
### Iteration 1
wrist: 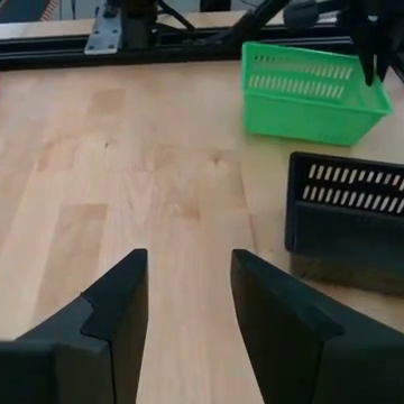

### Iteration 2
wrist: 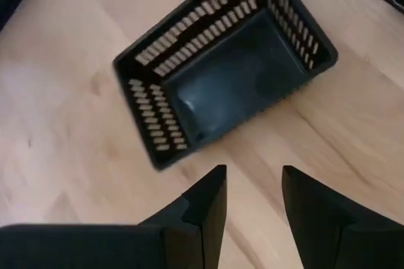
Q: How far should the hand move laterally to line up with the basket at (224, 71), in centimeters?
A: Left: 1.9 centimetres.
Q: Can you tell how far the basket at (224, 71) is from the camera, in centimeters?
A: 24.1 centimetres.
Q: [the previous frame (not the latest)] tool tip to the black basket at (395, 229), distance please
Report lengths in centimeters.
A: 30.7 centimetres.
